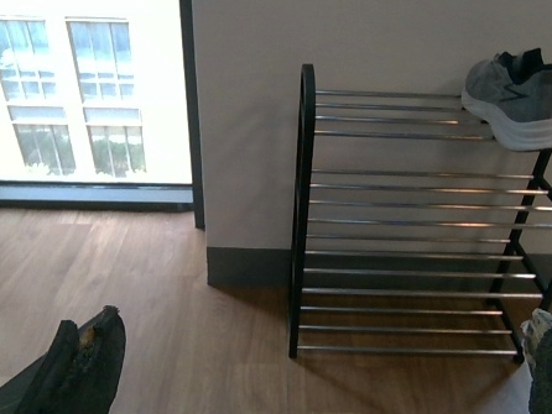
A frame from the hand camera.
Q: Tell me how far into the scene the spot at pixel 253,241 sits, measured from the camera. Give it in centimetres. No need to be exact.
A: 107
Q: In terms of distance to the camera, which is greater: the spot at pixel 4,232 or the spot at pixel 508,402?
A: spot at pixel 4,232
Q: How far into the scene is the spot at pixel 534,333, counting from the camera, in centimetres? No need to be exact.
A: 10
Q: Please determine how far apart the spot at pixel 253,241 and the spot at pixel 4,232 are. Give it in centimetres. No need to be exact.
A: 78
